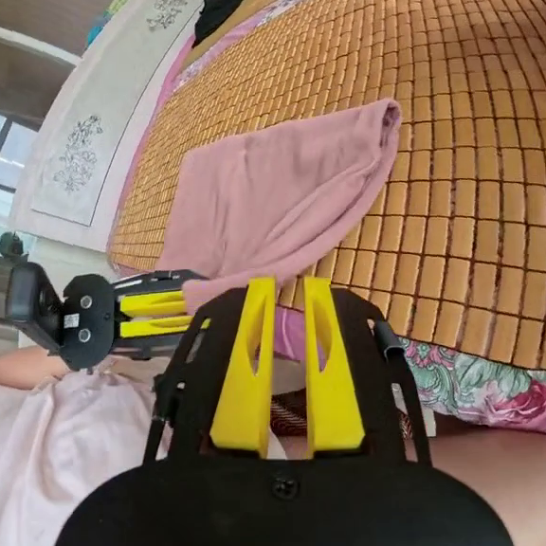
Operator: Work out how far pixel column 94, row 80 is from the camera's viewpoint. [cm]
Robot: 110.7
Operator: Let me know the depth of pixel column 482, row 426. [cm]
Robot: 19.5
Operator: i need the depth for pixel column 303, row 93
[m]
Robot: 0.442
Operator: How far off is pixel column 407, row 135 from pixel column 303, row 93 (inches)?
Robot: 10.3
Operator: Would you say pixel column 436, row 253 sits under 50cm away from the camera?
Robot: yep
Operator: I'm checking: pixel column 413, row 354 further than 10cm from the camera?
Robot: yep
